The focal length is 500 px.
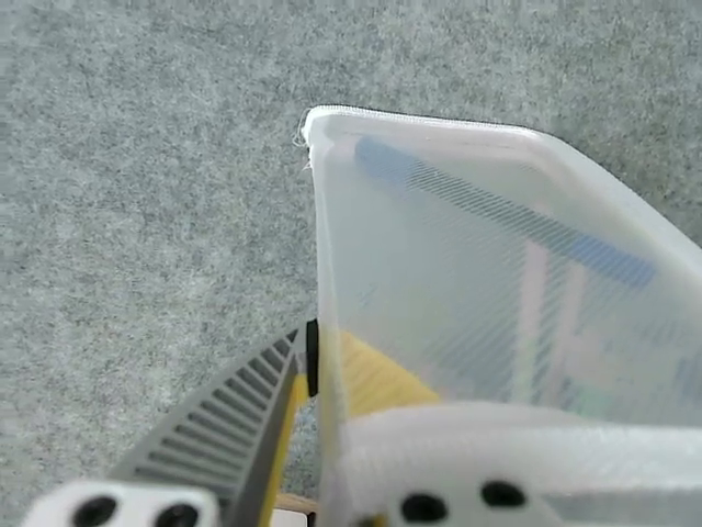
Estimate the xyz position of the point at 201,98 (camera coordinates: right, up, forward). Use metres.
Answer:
(-0.069, 0.079, 0.249)

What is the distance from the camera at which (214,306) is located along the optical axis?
26.2 centimetres

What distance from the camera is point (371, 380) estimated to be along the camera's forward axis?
8.3 centimetres

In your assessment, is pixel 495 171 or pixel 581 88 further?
pixel 581 88

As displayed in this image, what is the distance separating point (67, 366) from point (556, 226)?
0.805 ft

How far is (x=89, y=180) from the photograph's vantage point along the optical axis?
0.818 feet

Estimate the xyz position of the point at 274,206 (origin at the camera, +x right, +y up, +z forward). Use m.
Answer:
(-0.034, 0.026, 0.259)

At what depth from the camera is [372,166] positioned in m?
0.201

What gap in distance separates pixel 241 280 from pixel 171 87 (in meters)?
0.102

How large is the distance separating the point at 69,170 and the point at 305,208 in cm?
11.8

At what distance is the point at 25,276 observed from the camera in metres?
0.252

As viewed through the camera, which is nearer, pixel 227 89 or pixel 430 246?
pixel 430 246

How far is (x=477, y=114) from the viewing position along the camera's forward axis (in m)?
0.262

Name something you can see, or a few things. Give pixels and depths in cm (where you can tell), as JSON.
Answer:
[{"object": "pouch", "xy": [471, 276]}, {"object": "pen", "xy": [493, 210], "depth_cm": 20.2}]

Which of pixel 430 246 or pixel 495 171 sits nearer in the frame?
pixel 430 246

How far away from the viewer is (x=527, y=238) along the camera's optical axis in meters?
0.197

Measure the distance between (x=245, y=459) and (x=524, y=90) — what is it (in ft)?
0.829

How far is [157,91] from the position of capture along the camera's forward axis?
0.247 metres
